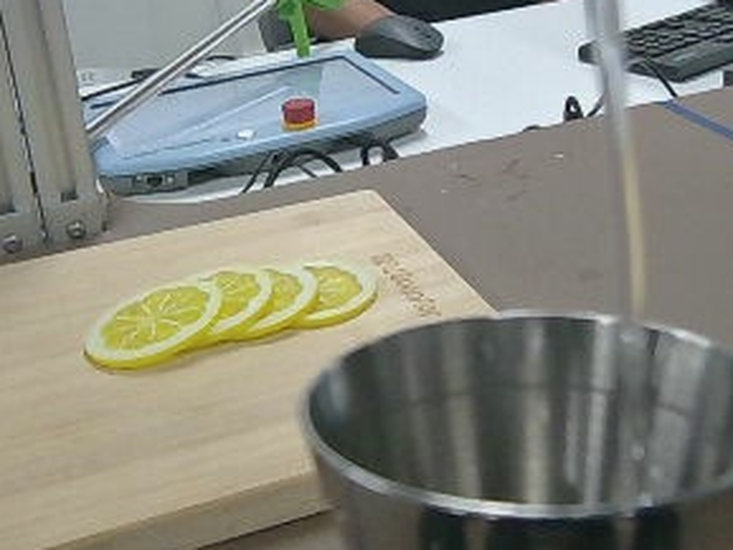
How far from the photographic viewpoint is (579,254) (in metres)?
0.58

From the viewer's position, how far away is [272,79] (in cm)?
116.8

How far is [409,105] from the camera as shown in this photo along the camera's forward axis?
1.05 m

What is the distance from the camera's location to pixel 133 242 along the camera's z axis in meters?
0.60

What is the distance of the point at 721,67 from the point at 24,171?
0.79 meters

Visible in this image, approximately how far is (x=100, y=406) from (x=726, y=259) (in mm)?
295

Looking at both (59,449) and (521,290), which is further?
(521,290)

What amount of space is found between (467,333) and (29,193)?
41.3 cm

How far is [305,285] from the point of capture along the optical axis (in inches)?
20.30

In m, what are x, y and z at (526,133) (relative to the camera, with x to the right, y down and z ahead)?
(0.102, -0.090, 0.741)

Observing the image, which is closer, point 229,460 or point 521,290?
point 229,460

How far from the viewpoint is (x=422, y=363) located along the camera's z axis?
10.09 inches

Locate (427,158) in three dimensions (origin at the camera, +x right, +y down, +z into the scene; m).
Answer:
(0.037, -0.071, 0.718)

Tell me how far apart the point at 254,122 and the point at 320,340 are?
0.59 meters

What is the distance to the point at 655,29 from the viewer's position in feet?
4.13

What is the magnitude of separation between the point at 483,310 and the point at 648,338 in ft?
0.82

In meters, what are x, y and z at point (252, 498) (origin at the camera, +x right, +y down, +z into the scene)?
(-0.038, 0.074, 0.403)

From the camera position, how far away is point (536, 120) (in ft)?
3.54

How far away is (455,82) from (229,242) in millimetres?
665

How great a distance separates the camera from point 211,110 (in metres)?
1.09
